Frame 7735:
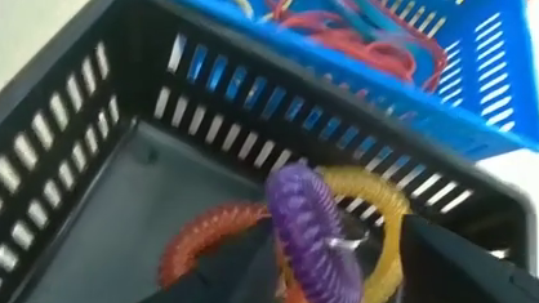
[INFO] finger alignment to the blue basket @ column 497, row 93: right by 7.7cm and up by 1.9cm
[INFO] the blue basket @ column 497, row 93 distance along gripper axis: 9.3cm
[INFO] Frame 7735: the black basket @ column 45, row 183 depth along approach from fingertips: 1.2cm
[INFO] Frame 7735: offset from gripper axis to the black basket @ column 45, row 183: left by 8.4cm and up by 0.9cm
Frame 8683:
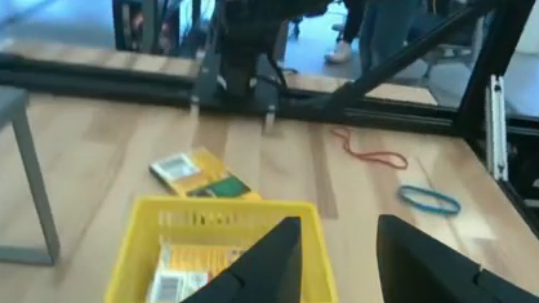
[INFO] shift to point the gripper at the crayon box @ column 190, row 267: left by 10.3cm and down by 13.8cm
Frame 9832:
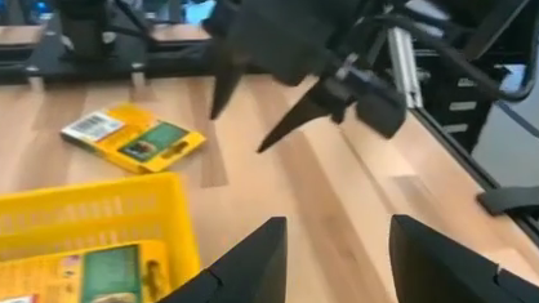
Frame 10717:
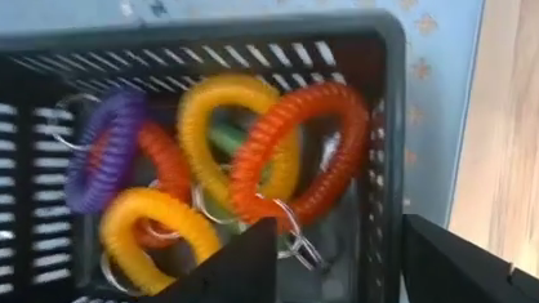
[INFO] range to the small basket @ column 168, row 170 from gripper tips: 8.1cm
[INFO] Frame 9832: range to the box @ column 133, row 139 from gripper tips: 32.9cm
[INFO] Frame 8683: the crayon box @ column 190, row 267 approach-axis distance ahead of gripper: 18.7cm
